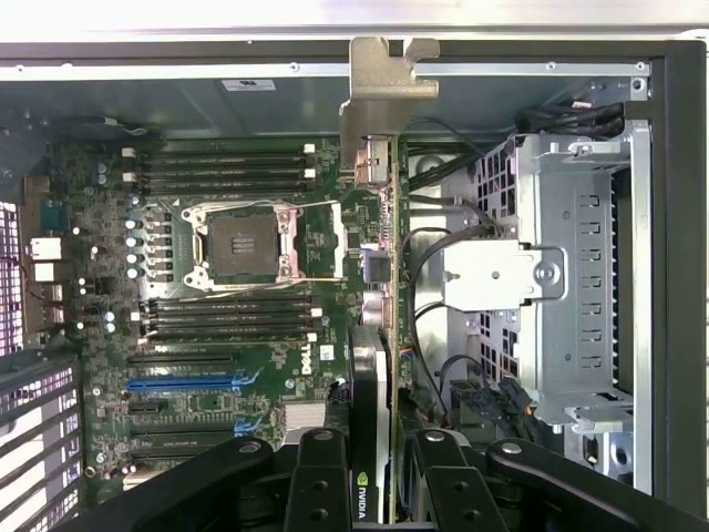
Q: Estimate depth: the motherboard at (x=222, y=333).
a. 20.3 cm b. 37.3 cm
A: b
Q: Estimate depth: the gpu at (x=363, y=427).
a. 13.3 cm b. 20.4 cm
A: a
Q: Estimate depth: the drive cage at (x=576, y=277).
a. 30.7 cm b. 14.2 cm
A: a
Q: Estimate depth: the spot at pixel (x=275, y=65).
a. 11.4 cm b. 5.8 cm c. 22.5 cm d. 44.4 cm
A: c
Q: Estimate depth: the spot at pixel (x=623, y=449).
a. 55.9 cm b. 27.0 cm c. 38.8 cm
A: b
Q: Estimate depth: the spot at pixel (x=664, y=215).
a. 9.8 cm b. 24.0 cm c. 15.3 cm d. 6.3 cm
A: b
